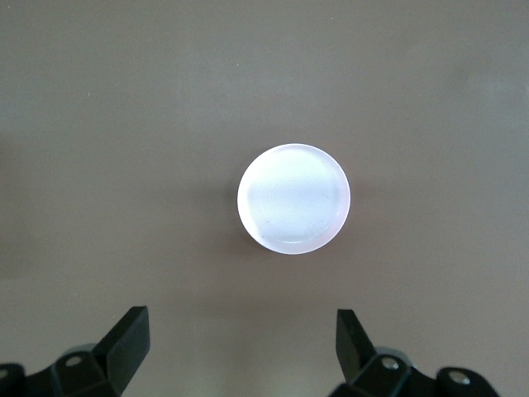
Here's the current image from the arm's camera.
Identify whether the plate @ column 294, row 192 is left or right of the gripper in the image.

Should be right.

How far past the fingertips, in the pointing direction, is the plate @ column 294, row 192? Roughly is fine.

38 centimeters.

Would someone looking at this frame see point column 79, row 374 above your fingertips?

No.

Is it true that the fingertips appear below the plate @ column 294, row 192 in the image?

Yes.

